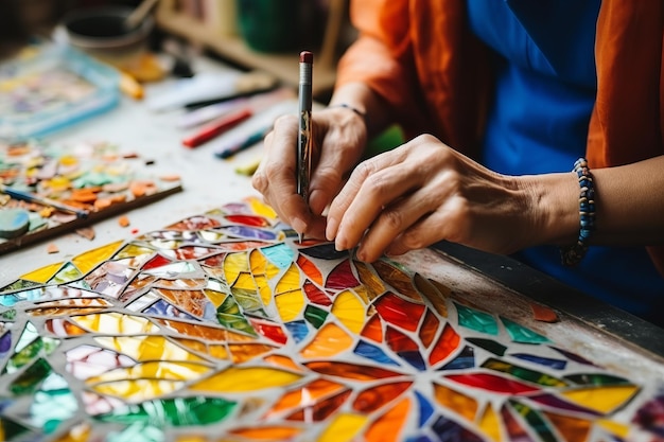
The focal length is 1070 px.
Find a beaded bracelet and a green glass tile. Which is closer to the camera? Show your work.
Beaded bracelet: pixel (584, 215), depth ≈ 68.6 cm
Green glass tile: pixel (174, 411), depth ≈ 60.2 cm
Comparison: 60.2 < 68.6
Closer to the camera: green glass tile
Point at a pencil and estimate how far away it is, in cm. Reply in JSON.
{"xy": [304, 125], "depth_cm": 72.6}
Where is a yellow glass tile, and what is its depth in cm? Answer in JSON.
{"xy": [154, 372], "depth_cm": 62.6}
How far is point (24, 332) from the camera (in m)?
0.653
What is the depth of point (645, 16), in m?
0.690
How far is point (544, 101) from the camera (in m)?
0.790
